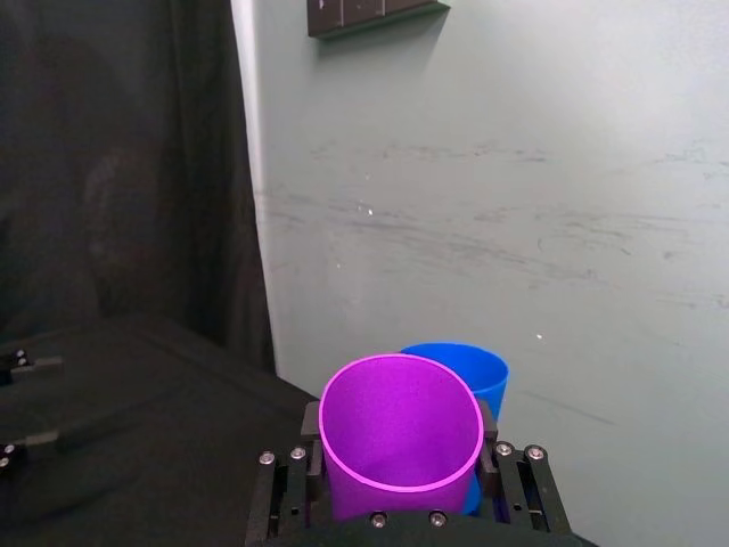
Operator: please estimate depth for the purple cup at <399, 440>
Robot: 17.1 cm.
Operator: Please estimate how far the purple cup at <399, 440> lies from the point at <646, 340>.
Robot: 47.8 cm.
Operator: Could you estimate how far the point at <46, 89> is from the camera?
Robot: 67.1 cm.
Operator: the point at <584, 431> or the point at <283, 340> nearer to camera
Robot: The point at <584, 431>.
